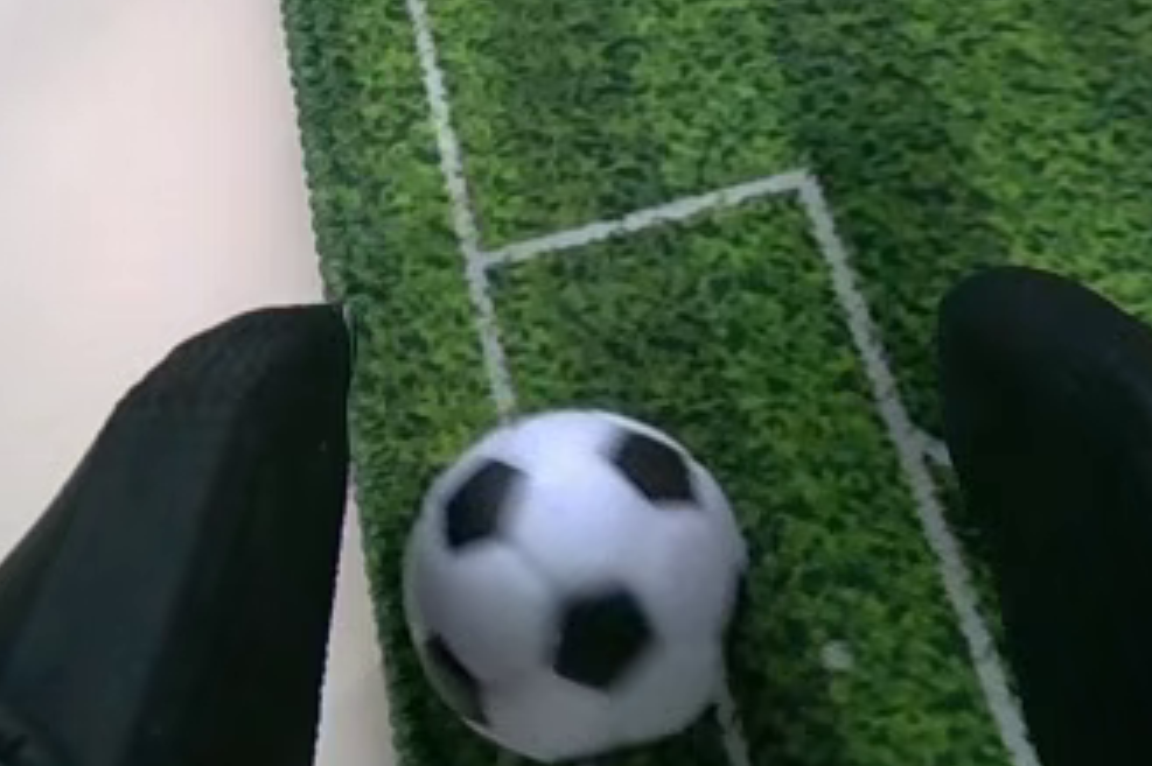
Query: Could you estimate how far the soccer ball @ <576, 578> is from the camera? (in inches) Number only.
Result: 4
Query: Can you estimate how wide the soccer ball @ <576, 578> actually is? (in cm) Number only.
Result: 2
